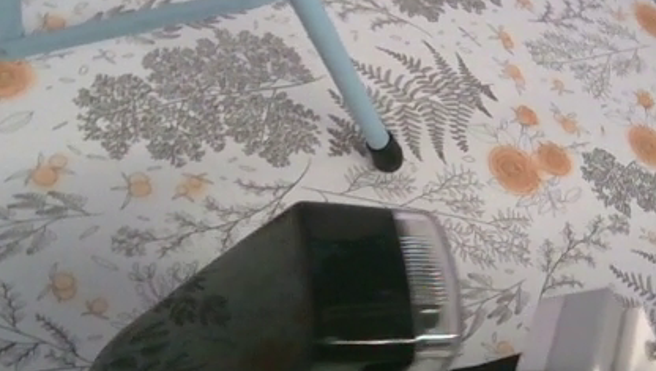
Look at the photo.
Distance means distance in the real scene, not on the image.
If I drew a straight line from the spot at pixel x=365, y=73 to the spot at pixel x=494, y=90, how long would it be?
0.106 meters

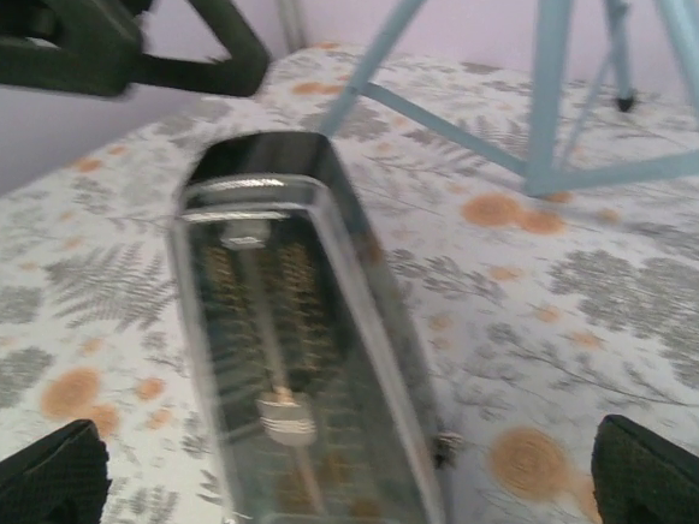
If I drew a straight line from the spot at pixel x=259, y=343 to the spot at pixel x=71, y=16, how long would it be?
0.088 meters

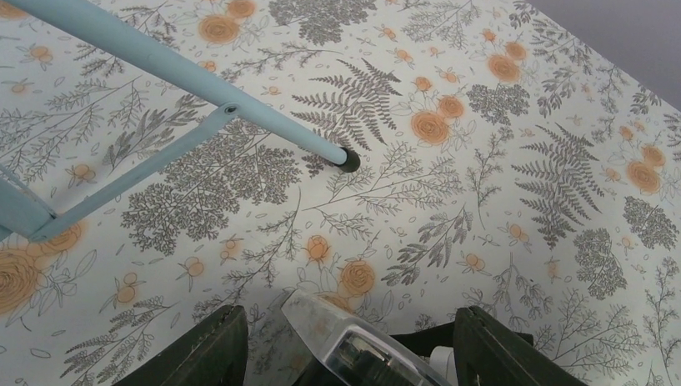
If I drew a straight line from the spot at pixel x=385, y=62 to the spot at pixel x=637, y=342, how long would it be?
0.353 meters

